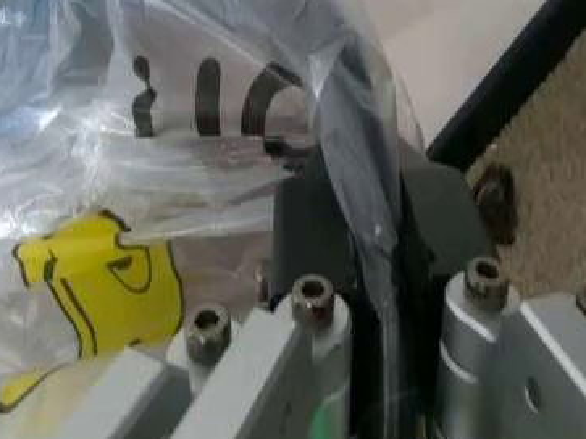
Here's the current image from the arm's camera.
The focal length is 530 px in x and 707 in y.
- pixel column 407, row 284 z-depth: 0.10 meters
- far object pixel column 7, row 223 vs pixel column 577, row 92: Pixel column 577, row 92
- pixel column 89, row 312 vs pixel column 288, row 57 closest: Pixel column 288, row 57
